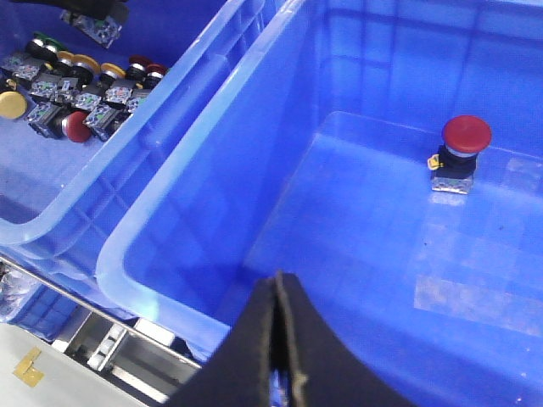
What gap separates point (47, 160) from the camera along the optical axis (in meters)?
0.510

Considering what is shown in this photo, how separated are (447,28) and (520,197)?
16.6 cm

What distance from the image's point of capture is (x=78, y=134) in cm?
50.1

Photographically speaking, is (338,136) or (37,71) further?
(37,71)

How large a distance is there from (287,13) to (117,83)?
0.272 meters

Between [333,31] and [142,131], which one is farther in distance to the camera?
[333,31]

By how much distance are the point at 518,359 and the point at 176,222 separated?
0.271m

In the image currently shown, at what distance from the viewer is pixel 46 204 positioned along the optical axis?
468 millimetres

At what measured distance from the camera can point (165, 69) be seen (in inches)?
19.98

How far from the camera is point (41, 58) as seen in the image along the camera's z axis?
0.573 metres

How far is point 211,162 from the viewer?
285mm

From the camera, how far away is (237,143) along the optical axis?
1.015 feet

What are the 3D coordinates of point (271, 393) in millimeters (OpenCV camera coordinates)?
(-1, 32, 68)

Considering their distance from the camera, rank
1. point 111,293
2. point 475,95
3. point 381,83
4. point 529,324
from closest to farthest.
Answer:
point 111,293, point 529,324, point 475,95, point 381,83

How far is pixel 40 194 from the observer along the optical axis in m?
0.480

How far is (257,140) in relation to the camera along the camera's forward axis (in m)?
0.336

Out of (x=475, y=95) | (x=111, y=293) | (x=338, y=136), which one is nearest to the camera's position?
(x=111, y=293)

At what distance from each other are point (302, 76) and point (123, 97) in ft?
0.775

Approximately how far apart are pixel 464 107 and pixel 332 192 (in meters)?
0.145

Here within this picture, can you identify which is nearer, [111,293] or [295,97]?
[111,293]

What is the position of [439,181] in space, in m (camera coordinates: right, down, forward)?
(0.151, -0.012, 0.385)

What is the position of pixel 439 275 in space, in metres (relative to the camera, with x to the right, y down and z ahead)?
(0.140, 0.069, 0.356)

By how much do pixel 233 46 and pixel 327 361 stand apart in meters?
0.329
